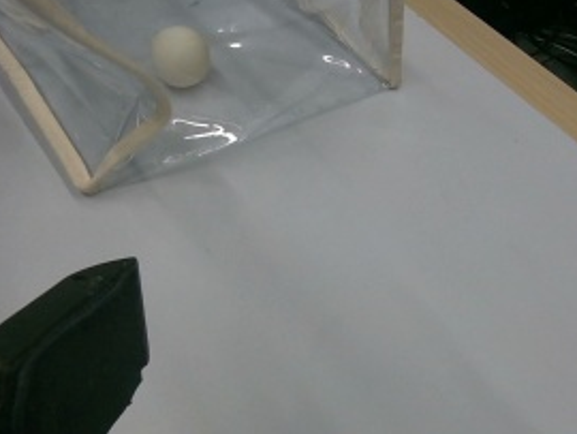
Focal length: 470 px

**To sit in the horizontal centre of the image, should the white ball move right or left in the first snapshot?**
Right

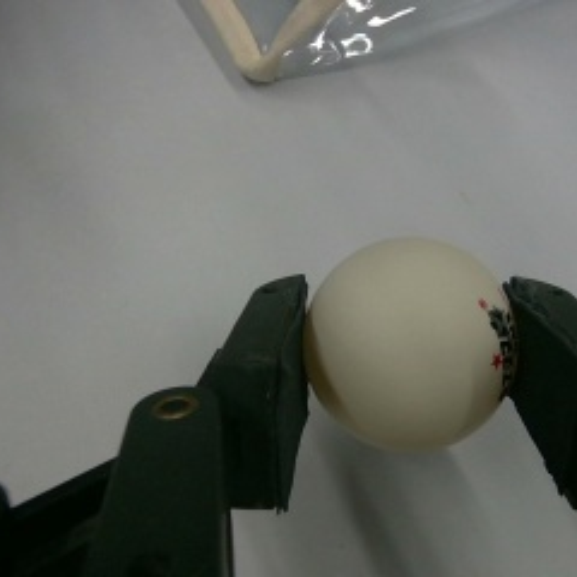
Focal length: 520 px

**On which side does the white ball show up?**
Right

